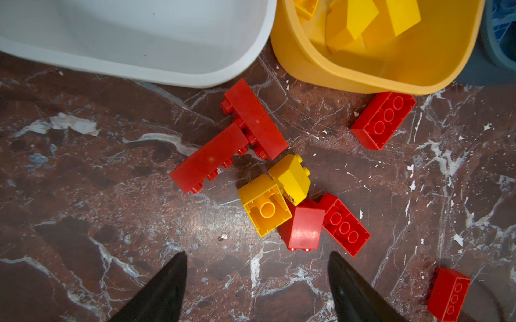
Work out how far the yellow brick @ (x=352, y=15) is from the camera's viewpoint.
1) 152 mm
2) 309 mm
1
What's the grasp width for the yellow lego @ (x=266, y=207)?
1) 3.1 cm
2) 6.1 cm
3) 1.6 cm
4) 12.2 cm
1
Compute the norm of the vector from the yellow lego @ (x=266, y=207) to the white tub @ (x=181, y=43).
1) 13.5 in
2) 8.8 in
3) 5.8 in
3
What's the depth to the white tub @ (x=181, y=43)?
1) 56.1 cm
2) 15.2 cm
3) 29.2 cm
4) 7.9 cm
2
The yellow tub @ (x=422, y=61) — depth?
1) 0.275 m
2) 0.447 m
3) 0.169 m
3
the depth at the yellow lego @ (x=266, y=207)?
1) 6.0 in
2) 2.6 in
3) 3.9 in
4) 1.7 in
1
